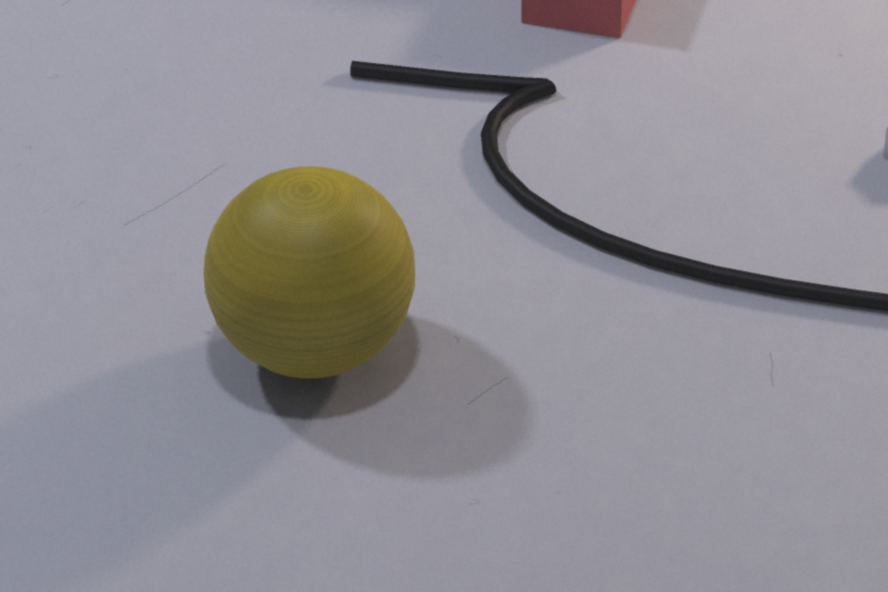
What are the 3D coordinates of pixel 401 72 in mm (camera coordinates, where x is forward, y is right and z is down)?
(1199, -16, -87)

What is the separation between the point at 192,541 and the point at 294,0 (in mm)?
310

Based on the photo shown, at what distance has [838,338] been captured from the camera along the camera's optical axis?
3.560ft

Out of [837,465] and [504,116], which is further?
[504,116]

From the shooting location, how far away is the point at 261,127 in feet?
3.877

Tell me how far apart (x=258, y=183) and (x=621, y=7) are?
0.744ft

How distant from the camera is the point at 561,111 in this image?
118.7 cm

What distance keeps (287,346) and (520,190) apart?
0.146 metres

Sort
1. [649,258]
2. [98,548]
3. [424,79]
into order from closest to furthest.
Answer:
1. [98,548]
2. [649,258]
3. [424,79]

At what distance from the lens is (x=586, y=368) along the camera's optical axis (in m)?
1.074

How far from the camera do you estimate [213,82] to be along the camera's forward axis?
47.39 inches

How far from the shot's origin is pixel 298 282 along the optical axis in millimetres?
1022

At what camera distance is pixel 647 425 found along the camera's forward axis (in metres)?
1.051

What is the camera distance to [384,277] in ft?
3.390

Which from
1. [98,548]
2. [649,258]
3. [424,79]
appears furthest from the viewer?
[424,79]

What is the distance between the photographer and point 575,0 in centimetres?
121.8

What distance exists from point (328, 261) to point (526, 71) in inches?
8.35

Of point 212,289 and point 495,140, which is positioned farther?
point 495,140

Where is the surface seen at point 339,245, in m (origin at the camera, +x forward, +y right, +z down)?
(1.025, -0.035, -0.017)

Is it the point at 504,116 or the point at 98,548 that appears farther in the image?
the point at 504,116

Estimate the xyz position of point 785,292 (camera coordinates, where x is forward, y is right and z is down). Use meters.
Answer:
(1.099, 0.122, -0.001)

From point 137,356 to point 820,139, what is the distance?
0.280 meters

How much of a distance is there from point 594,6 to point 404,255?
0.700 ft
